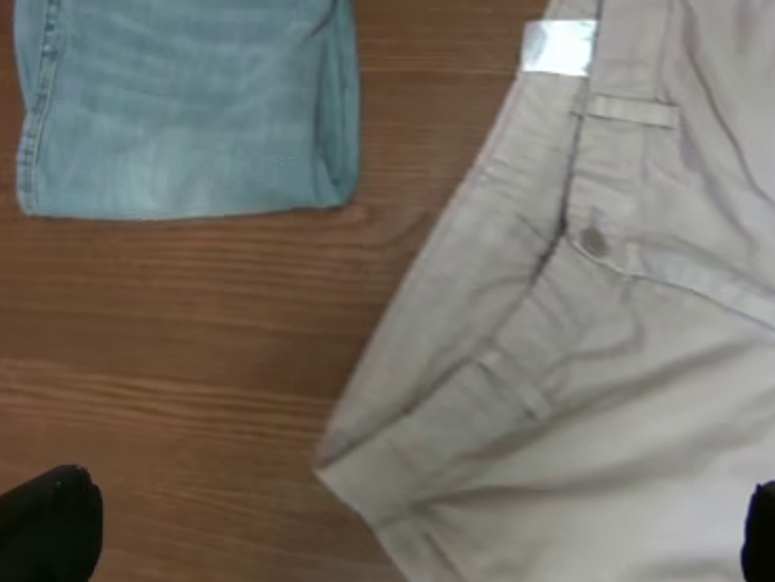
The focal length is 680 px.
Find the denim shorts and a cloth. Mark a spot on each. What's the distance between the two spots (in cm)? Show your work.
Denim shorts: pixel (189, 76), depth ≈ 43.4 cm
Cloth: pixel (748, 287), depth ≈ 40.0 cm
Difference in the image plane ≈ 36.7 cm
Depth difference = 43.4 − 40.0 = 3.4 cm
Straight-line distance = √(difference in the image plane² + depth difference²) = √(36.7² + 3.4²) = 36.9 cm
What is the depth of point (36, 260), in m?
0.461
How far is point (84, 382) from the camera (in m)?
0.449
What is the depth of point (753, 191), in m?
0.404
